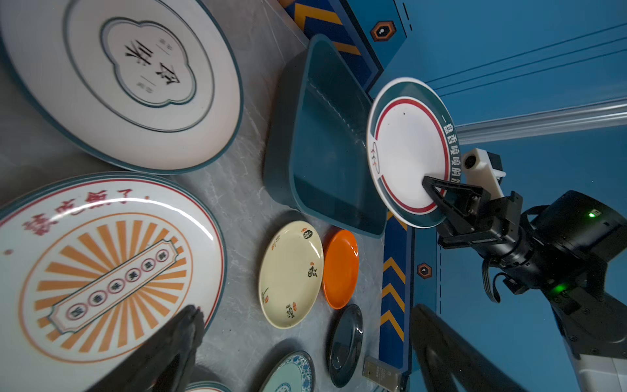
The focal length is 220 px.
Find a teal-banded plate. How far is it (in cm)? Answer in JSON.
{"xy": [412, 136], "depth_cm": 30.4}
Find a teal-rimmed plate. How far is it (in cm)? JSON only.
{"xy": [125, 71], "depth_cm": 19.1}
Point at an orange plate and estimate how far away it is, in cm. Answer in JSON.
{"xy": [343, 253], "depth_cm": 48.1}
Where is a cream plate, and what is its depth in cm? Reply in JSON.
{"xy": [292, 264], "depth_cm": 36.4}
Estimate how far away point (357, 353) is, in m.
0.52
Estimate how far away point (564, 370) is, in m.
0.51
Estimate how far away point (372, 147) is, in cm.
25.3
